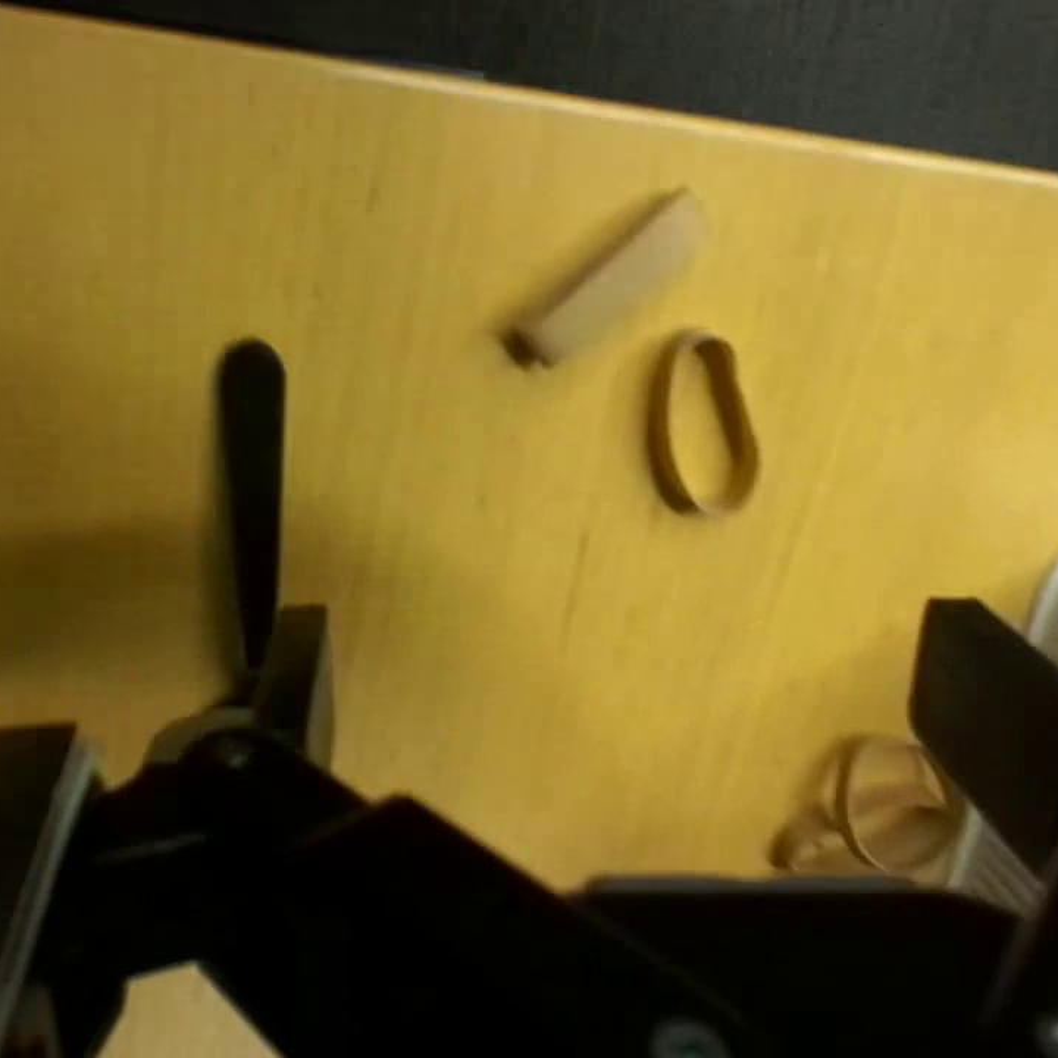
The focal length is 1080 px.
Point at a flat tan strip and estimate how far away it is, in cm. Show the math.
Location: (622, 279)
Opposite edges: (519, 363), (700, 213)
Size in the image = √((700 − 519)² + (363 − 213)²) = 235 px
True size ≈ 6.0 cm
Distance = focal length × true size / size in the image = 1080 × 6.0 / 235 = 27.6 cm
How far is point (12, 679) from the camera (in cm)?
30.3
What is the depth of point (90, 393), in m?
0.278
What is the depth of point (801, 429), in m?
0.308
